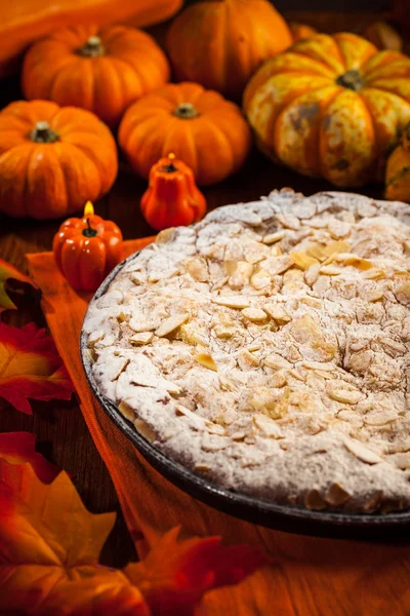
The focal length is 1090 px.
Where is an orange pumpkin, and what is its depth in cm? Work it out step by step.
Location: (94, 69)
Endpoints: (23, 71), (168, 67)
Size in pixels = sqrt((168 - 23)**2 + (71 - 67)**2) = 145 px
Real size ~ 9.5 cm
Depth = focal length * real size / size in pixels = 1090 * 9.5 / 145 = 71.4 cm
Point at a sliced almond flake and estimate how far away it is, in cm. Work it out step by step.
Location: (362, 452)
Endpoints: (344, 441), (381, 461)
Size in pixels = sqrt((381 - 344)**2 + (461 - 441)**2) = 42 px
Real size ~ 1.7 cm
Depth = focal length * real size / size in pixels = 1090 * 1.7 / 42 = 44.1 cm
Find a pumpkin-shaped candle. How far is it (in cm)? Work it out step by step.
Location: (87, 249)
Endpoints: (79, 290), (91, 203)
Size in pixels = sqrt((91 - 79)**2 + (290 - 203)**2) = 88 px
Real size ~ 4.6 cm
Depth = focal length * real size / size in pixels = 1090 * 4.6 / 88 = 57.0 cm
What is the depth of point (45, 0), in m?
0.74
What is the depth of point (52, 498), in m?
0.46
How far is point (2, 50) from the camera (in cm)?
72.4
